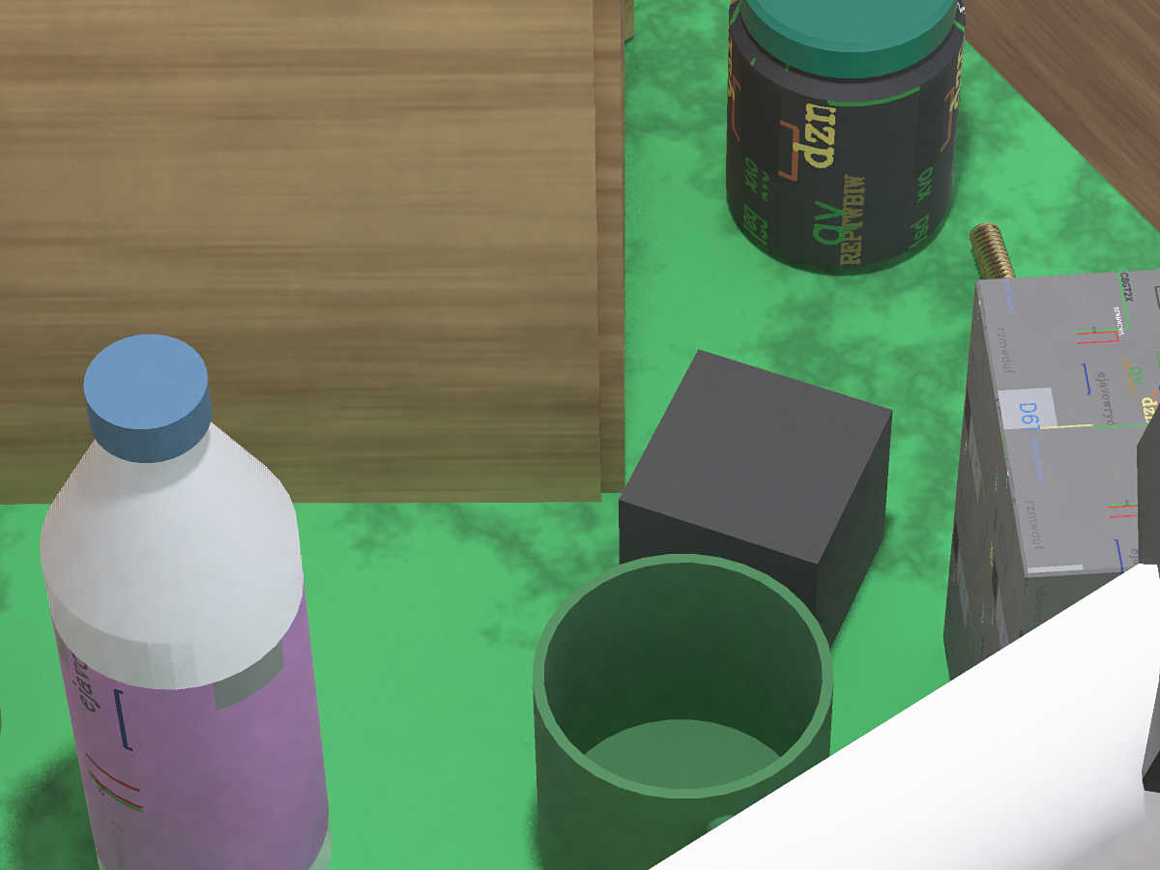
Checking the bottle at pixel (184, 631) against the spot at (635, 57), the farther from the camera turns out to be the spot at (635, 57).
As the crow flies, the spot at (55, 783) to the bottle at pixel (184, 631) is 16.2 centimeters.
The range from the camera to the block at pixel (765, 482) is 116.7 centimeters.
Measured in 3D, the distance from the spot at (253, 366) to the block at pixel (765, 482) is 15.1 centimeters.
